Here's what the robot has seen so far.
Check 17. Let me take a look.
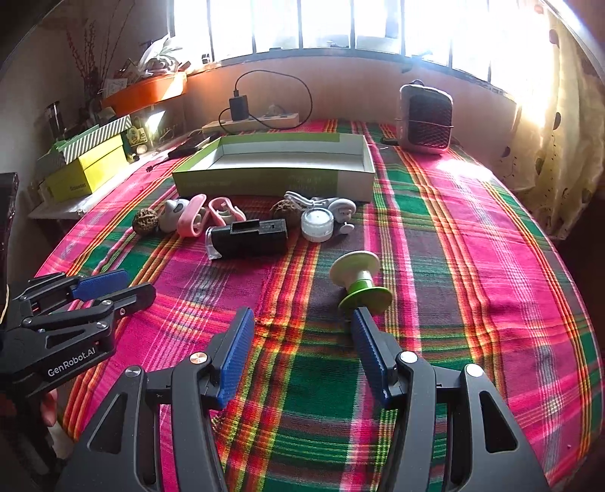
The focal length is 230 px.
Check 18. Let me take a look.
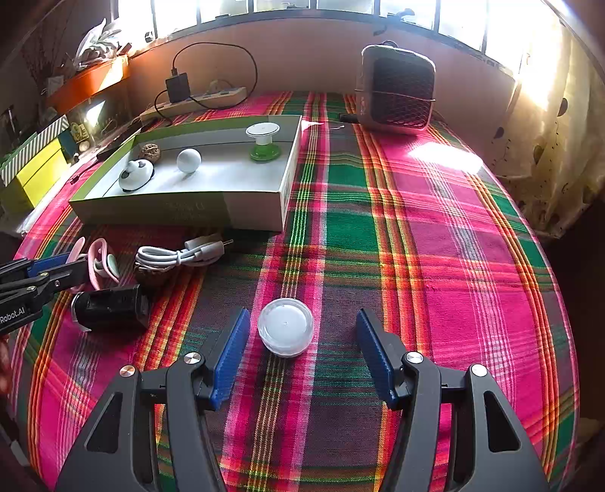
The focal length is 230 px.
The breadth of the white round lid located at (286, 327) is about 2.7 centimetres.
